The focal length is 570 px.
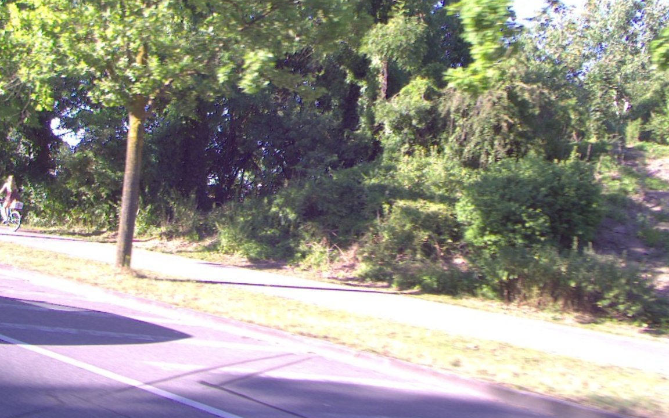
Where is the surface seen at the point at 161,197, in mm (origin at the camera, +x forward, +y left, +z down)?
(19896, 6158, -392)

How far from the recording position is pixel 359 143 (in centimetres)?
2164

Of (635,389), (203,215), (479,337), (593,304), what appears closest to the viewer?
(635,389)

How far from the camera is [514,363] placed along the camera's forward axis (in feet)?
26.1

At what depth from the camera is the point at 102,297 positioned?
29.9ft

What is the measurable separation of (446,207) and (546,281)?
4.45 meters

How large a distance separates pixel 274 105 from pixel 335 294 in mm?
15003

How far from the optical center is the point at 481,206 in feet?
49.9

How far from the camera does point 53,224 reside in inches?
784

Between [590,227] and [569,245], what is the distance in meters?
0.69

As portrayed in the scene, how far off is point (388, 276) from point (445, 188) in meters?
4.17

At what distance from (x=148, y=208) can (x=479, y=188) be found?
34.5ft

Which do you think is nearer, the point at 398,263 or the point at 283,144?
the point at 398,263

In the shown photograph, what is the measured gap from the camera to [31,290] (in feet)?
29.6

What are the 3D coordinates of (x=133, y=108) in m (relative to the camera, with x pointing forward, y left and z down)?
(10.94, 3.94, -1.89)

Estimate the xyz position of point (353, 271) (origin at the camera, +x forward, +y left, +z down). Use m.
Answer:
(15.38, -0.47, 1.61)

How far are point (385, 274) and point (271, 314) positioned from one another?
6405 millimetres

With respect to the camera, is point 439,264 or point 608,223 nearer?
point 439,264

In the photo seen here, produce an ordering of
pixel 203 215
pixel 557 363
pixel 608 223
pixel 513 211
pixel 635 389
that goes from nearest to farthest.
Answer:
pixel 635 389 < pixel 557 363 < pixel 513 211 < pixel 608 223 < pixel 203 215

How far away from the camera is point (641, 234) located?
16.0 m

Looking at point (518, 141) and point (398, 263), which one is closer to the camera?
point (398, 263)

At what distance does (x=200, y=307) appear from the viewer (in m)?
8.65

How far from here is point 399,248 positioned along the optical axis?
15.4 metres
